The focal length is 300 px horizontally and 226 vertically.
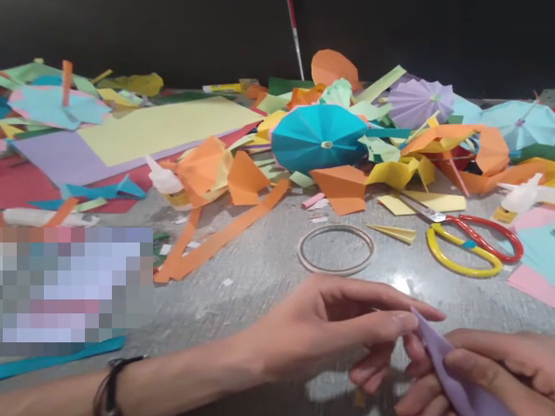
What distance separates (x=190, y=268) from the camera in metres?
0.36

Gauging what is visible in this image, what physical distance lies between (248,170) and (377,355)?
31.8cm

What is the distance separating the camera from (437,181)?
412 millimetres

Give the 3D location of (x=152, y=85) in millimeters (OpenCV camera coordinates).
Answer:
(-292, -401, 856)

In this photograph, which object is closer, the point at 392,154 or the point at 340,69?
the point at 392,154

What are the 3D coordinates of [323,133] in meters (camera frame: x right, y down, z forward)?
(0.062, -0.132, 0.399)

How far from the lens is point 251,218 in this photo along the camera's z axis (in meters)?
0.41

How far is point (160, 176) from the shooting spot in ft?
1.31

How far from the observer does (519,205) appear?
28.2 cm

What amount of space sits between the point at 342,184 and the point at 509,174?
23.8 centimetres

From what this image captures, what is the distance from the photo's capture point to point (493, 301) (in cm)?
25.1

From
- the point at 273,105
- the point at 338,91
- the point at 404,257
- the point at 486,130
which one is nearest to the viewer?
the point at 404,257

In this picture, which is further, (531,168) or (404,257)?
(531,168)

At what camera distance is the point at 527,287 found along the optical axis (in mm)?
254

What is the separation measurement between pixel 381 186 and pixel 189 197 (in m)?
0.25

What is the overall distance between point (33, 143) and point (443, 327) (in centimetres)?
75.0

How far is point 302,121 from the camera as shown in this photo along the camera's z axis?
404mm

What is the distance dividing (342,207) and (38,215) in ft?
1.22

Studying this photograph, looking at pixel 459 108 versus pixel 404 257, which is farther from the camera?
pixel 459 108

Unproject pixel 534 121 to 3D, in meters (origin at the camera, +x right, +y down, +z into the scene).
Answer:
(0.398, -0.184, 0.395)

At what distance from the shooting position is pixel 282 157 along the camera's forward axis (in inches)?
16.59

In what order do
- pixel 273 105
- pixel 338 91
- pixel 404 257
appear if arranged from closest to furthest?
1. pixel 404 257
2. pixel 338 91
3. pixel 273 105

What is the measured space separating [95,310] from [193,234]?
13.4 cm
